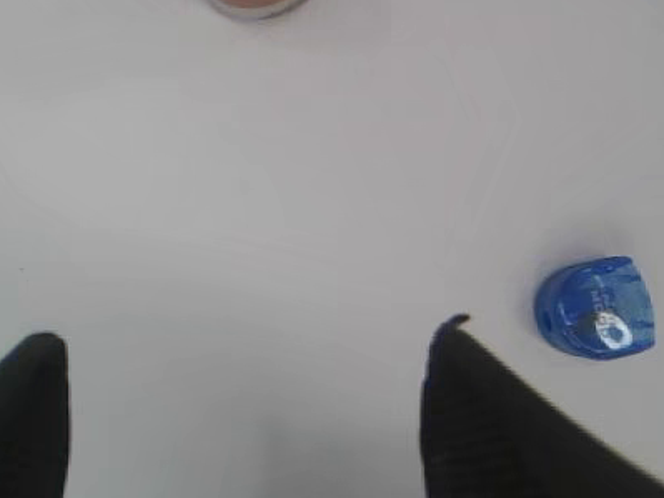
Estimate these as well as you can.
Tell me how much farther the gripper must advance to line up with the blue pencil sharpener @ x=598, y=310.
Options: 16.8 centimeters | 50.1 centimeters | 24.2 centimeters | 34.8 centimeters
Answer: 16.8 centimeters
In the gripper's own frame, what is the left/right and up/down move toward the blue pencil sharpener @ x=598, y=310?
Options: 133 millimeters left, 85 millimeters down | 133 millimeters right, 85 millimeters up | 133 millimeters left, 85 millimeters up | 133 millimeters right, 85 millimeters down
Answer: 133 millimeters right, 85 millimeters down
